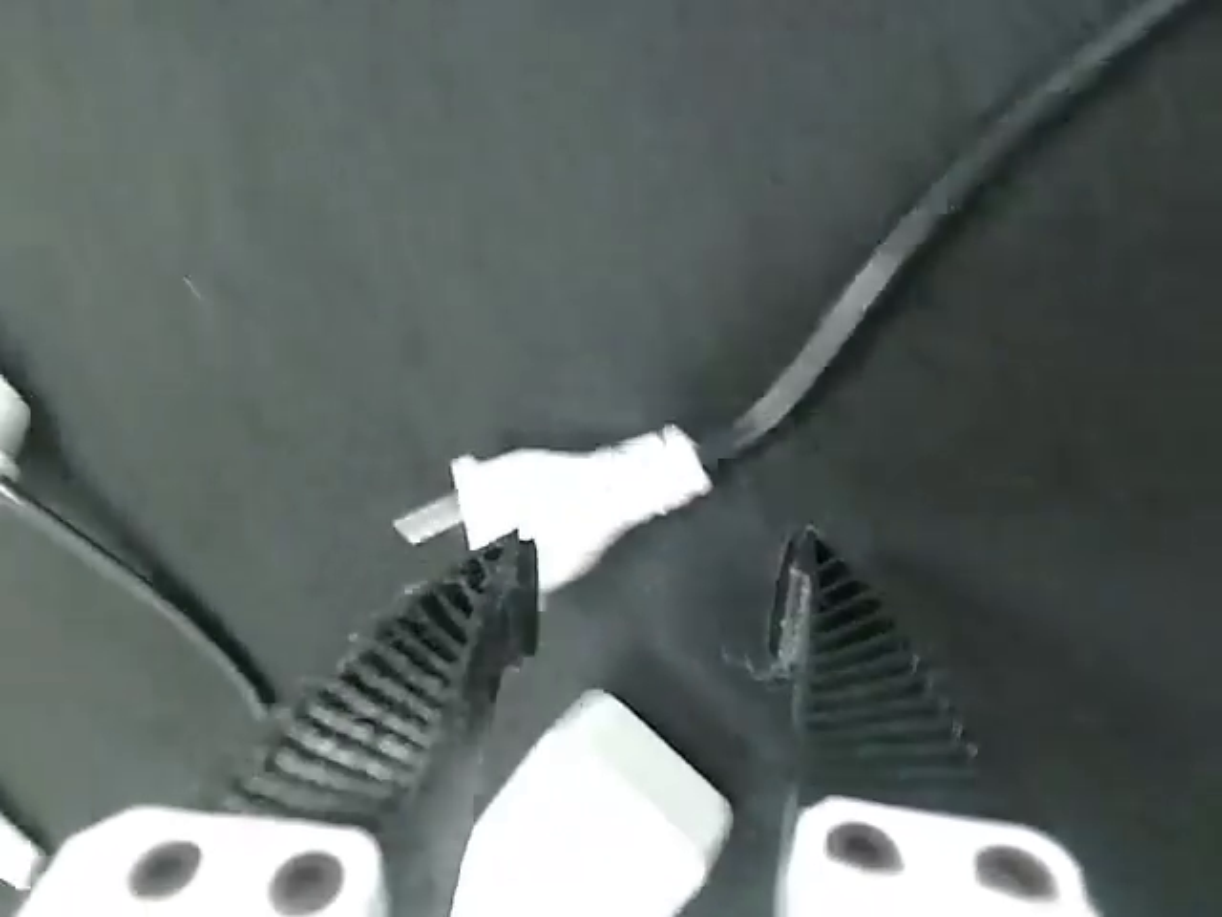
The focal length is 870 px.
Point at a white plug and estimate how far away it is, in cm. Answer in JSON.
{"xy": [569, 501], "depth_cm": 15.1}
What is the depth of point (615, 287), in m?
0.146
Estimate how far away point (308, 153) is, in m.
0.165
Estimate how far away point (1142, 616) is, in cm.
12.4
